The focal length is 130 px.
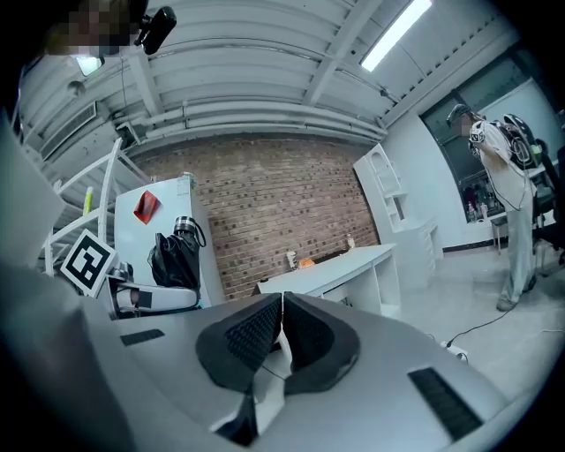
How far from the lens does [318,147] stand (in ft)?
5.781

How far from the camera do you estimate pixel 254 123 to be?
1364 millimetres

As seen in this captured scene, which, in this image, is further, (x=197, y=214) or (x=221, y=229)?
(x=221, y=229)

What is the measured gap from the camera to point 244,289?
1.148 meters

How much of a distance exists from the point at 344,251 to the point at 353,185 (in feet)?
3.336

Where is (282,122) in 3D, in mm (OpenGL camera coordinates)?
(-5, 1356, -1480)

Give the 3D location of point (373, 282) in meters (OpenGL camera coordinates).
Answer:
(0.735, -0.452, -0.918)

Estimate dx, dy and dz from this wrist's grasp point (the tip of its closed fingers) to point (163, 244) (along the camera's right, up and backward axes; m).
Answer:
(-0.163, 0.027, -0.045)

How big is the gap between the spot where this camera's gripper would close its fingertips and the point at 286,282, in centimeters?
89.5

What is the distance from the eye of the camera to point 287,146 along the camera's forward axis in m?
1.612

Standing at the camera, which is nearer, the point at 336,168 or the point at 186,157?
the point at 186,157

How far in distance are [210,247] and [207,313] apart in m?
1.100

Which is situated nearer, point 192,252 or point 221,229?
point 192,252

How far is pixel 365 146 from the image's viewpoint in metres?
2.154

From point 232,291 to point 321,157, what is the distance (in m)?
1.971

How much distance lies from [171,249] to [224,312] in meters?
0.146

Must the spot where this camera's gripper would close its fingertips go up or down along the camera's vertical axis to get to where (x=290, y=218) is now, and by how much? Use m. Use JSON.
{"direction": "up", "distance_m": 0.138}

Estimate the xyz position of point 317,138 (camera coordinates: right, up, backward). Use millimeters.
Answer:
(526, 1368, -1815)

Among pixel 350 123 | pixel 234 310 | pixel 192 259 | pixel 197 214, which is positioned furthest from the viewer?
pixel 350 123

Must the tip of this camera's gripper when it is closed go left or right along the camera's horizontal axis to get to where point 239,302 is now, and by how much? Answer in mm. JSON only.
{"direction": "left", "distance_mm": 25}

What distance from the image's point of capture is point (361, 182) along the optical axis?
1.740 metres

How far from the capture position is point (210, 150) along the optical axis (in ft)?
4.343

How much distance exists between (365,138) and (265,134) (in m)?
1.881

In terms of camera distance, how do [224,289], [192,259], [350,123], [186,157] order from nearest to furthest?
[192,259]
[224,289]
[186,157]
[350,123]

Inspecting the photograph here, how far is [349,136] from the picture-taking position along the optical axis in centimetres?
192.8

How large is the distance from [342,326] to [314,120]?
7.009 ft

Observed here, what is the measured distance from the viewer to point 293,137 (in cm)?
168.5
